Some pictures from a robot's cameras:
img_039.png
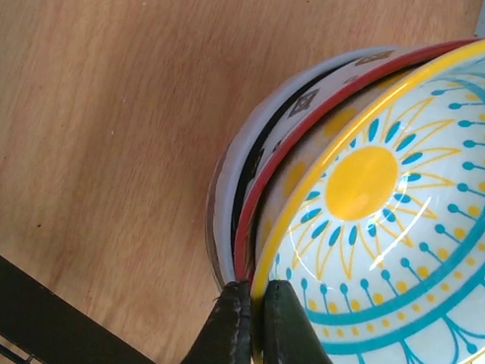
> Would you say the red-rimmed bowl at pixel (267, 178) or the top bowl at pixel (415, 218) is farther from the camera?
The top bowl is the farther one.
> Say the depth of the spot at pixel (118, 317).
Roughly 8.7 inches from the viewpoint.
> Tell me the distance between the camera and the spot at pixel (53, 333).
Close to 6.4 inches.
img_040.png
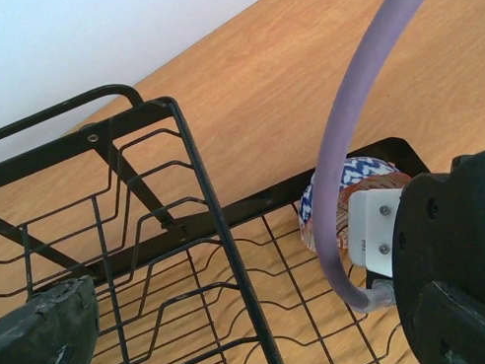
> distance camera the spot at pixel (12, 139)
20.7 inches or so.
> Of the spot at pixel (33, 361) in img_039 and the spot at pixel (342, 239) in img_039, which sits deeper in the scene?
Farther: the spot at pixel (33, 361) in img_039
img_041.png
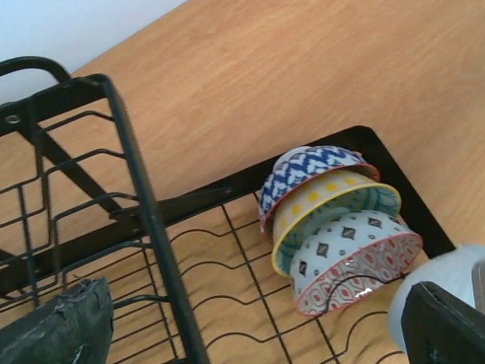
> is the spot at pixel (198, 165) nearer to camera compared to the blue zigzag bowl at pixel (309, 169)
no
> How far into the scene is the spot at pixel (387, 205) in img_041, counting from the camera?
Looks like 13.5 inches.
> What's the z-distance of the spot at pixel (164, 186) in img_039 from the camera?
Somewhere near 8.7 inches.
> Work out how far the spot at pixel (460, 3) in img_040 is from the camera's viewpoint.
Roughly 22.0 inches from the viewpoint.
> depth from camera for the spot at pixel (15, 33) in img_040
Approximately 17.2 inches.
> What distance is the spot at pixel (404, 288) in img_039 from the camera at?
The depth is 5.9 inches.
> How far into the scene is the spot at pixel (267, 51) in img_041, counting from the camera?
I'd estimate 20.4 inches.
